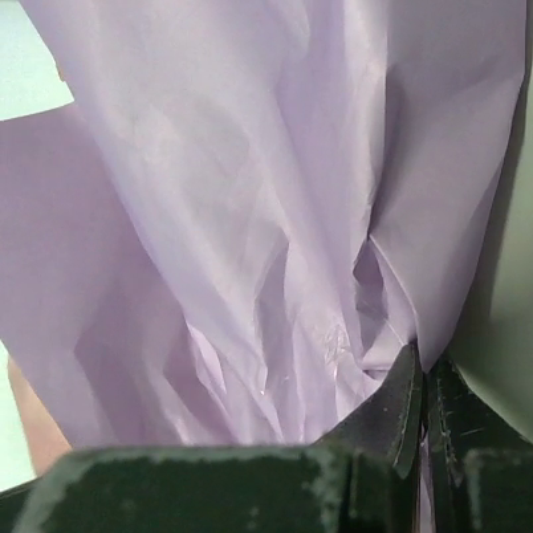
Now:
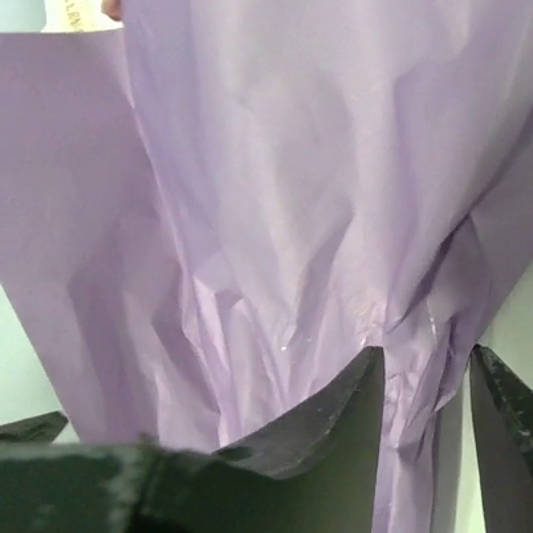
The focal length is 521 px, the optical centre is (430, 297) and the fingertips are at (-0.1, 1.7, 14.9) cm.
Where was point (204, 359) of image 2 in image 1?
[221, 403]
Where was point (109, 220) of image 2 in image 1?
[109, 280]
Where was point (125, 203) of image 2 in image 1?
[121, 260]
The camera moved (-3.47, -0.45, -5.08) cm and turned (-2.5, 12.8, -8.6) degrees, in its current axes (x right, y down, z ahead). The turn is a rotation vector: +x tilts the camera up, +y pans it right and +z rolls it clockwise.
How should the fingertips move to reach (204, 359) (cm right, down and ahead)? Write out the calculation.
In image 1: (221, 403)
Lens distortion: small
Corrected for the turn = (221, 403) rotated by (2.5, -12.8, 8.6) degrees = (58, 346)
Parallax in x = 58 − 204 = -146 px
Pixels from centre = 58 − 430 = -372 px
Depth = (focal length × move right − pixels from centre × move ahead) ÷ parallax = (521 × (-3.47) − (-372) × (-5.08)) ÷ (-146) = (-1807.87 − 1889.76) ÷ (-146) = -3697.63 ÷ (-146) = 25.3 cm
Right of the camera = (x − centre x) × depth ÷ focal length = (204 − 430) × 25.3 ÷ 521 = -11.0 cm
Down from the camera = (y − centre y) × depth ÷ focal length = (359 − 297) × 25.3 ÷ 521 = 3.0 cm
From the fingertips = (right, down, depth) − fingertips = (-11.0, 3.0, 25.3) − (-0.1, 1.7, 14.9) = (-10.9, 1.3, 10.4) cm
Would the fingertips close on that exact spot? no
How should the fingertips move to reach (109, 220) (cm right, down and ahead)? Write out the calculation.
In image 1: (109, 280)
Lens distortion: small
Corrected for the turn = (109, 280) rotated by (2.5, -12.8, 8.6) degrees = (-73, 185)
Parallax in x = -73 − 109 = -182 px
Pixels from centre = -73 − 430 = -503 px
Depth = (focal length × move right − pixels from centre × move ahead) ÷ parallax = (521 × (-3.47) − (-503) × (-5.08)) ÷ (-182) = (-1807.87 − 2555.24) ÷ (-182) = -4363.11 ÷ (-182) = 24.0 cm
Right of the camera ≈ -15.0 cm
Down from the camera ≈ -3.6 cm
From the fingertips = (right, down, depth) − fingertips = (-15.0, -3.6, 24.0) − (-0.1, 1.7, 14.9) = (-14.9, -5.3, 9.1) cm
Would the fingertips close on that exact spot? no
